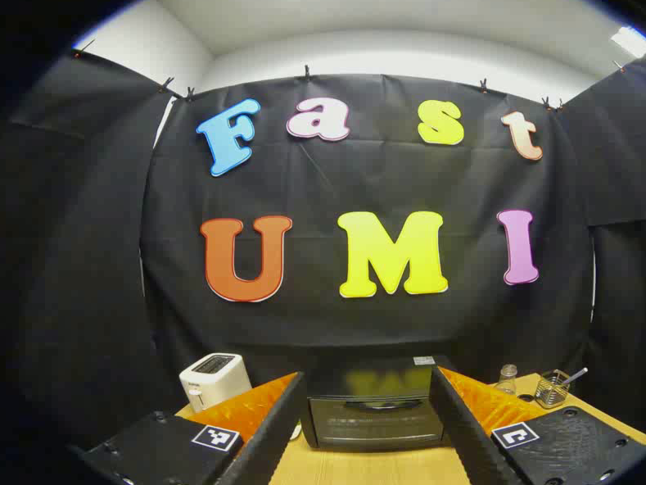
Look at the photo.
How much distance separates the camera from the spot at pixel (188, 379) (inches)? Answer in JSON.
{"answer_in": 18.5}
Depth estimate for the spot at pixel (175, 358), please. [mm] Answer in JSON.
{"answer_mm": 726}
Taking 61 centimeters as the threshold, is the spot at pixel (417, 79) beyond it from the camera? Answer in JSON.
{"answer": true}
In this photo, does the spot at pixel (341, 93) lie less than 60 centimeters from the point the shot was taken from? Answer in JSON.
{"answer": false}
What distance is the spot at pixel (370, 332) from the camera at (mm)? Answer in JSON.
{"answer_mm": 727}
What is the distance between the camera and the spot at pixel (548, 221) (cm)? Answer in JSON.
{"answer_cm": 69.0}
